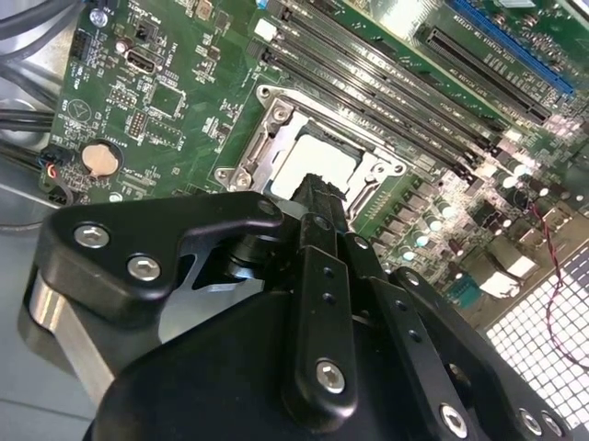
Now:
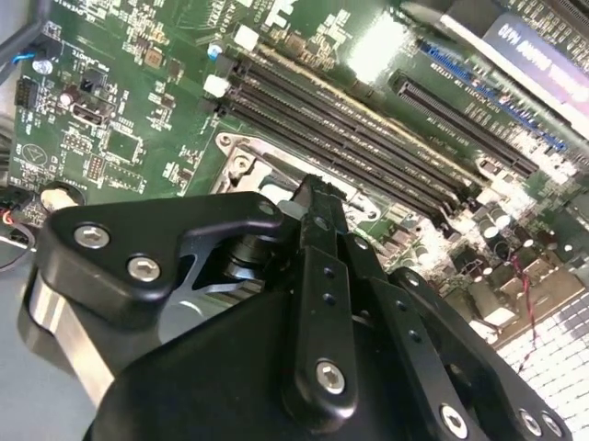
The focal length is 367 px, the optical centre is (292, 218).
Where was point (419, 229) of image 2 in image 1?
[441, 183]
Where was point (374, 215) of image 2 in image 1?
[400, 169]
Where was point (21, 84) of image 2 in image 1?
[78, 34]
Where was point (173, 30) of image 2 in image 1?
out of view
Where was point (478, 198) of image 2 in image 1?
[498, 145]
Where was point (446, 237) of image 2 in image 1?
[470, 185]
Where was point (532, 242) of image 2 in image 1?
[547, 191]
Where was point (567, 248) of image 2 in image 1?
[578, 198]
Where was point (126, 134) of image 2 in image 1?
[171, 88]
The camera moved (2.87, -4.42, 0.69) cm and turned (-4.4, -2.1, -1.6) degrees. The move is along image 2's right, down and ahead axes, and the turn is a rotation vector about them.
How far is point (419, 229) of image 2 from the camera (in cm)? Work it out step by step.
In image 1: (441, 183)
Lens distortion: small
With the camera's turn undone = (441, 183) rotated by (4.4, 2.1, 1.6) degrees = (460, 158)
Parallax in y = 158 - 229 = -71 px
Pixels from centre = 158 - 218 = -60 px
Depth = (focal length × move down - pixels from centre × move ahead) / parallax = (367 × (-4.42) - (-60) × 0.69) / (-71) = (-1622.14 - (-41.4)) / (-71) = -1580.74 / (-71) = 22.3 cm
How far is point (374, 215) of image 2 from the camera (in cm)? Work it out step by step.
In image 1: (400, 169)
Lens distortion: small
With the camera's turn undone = (400, 169) rotated by (4.4, 2.1, 1.6) degrees = (418, 143)
Parallax in y = 143 - 215 = -72 px
Pixels from centre = 143 - 218 = -75 px
Depth = (focal length × move down - pixels from centre × move ahead) / parallax = (367 × (-4.42) - (-75) × 0.69) / (-72) = (-1622.14 - (-51.75)) / (-72) = -1570.39 / (-72) = 21.8 cm
